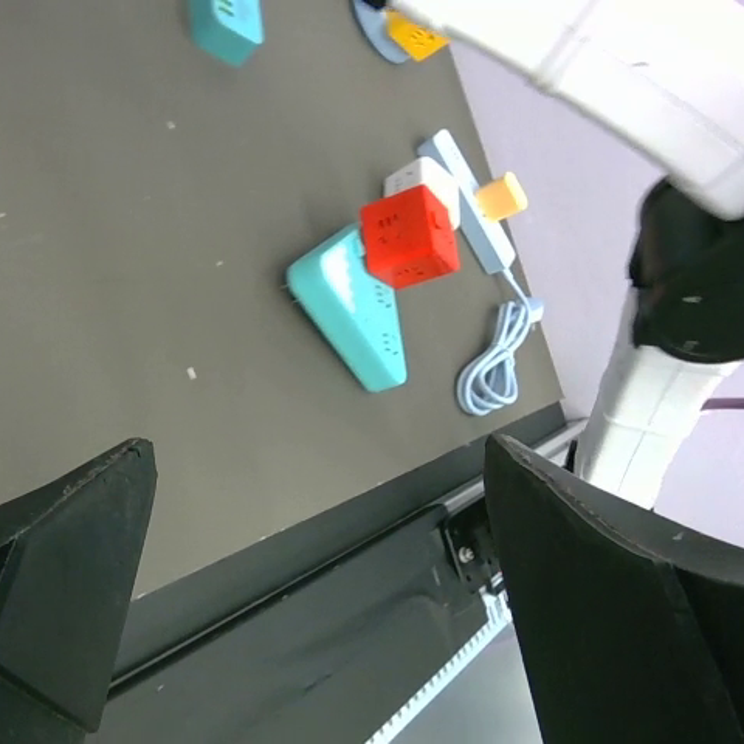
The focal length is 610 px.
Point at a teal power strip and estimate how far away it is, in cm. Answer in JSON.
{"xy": [352, 306], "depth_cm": 45.7}
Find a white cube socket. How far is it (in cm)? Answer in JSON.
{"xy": [423, 171], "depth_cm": 57.1}
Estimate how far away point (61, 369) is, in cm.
33.5
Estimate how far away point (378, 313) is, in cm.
49.3
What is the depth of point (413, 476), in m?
0.538
